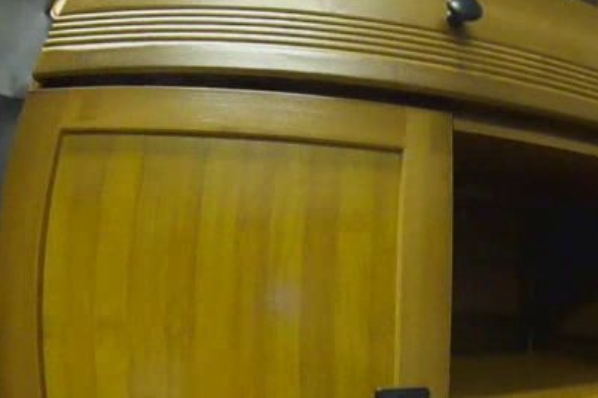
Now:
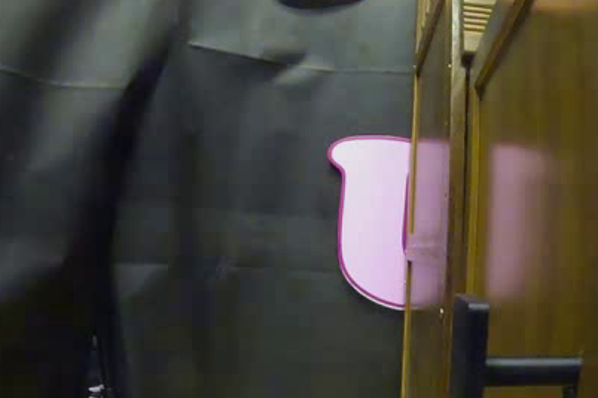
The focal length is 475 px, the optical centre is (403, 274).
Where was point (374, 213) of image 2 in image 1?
hidden
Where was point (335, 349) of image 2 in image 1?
out of view
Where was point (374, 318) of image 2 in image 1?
hidden
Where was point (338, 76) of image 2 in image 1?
hidden
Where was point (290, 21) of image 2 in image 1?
hidden
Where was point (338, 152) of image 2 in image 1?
hidden
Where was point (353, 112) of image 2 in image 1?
hidden
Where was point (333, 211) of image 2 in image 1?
hidden
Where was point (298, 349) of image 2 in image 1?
out of view
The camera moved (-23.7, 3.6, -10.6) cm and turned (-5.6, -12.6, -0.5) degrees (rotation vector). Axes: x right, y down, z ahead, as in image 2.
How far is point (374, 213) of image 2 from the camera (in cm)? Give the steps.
In image 1: hidden, so can't triangulate
Depth ≈ 74.8 cm
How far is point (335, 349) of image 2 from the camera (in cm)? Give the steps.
In image 1: out of view, so can't triangulate
Depth ≈ 75.2 cm
